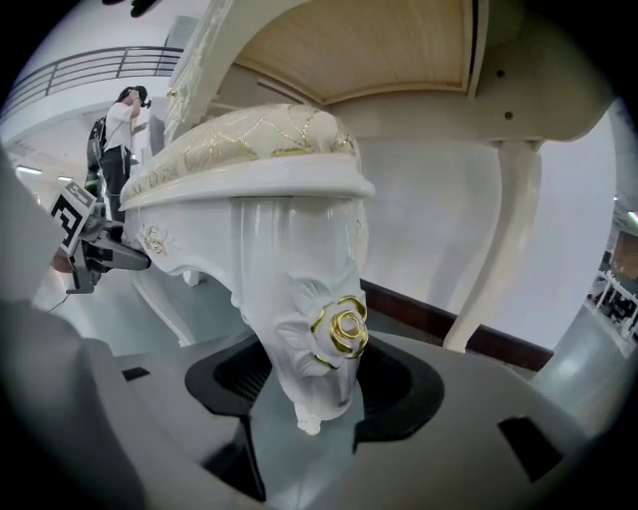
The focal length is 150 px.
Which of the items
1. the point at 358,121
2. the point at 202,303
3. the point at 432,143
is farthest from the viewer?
the point at 202,303

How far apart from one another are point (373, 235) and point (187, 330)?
2.218 feet

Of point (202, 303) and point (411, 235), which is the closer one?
point (411, 235)

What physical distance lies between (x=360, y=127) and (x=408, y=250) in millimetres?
375

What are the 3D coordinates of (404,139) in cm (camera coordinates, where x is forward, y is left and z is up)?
(29.1, -21.9, 29.3)

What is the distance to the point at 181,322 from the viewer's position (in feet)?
1.305

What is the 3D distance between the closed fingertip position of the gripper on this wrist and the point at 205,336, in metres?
0.467

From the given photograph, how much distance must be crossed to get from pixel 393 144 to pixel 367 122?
0.333 ft

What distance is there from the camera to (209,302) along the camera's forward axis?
505 millimetres

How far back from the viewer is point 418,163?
0.967 feet

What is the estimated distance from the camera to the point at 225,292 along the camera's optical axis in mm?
571

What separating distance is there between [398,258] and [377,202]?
6.92 inches

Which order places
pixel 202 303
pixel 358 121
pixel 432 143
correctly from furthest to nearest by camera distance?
pixel 202 303 → pixel 358 121 → pixel 432 143

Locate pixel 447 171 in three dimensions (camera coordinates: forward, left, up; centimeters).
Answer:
(26.0, -30.4, 19.9)

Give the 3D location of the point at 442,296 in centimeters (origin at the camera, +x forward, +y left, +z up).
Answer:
(35.5, -36.2, -11.5)

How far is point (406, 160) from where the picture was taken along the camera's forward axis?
31.0 cm

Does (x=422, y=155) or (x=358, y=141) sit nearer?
(x=422, y=155)

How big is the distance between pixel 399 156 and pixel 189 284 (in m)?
0.925

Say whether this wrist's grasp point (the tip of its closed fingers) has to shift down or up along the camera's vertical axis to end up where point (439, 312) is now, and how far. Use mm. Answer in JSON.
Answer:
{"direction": "down", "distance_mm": 115}

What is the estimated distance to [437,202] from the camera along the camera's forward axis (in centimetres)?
29.9

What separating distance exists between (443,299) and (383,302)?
0.191 m

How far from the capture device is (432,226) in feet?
1.070

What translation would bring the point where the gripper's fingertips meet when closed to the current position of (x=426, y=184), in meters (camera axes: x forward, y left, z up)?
(0.195, -0.275, 0.230)

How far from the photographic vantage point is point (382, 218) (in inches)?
16.06

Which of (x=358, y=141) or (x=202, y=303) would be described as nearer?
(x=358, y=141)

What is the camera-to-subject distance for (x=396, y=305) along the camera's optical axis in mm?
455

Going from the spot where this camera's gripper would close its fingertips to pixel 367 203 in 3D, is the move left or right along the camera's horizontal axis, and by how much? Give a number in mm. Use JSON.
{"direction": "right", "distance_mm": 157}
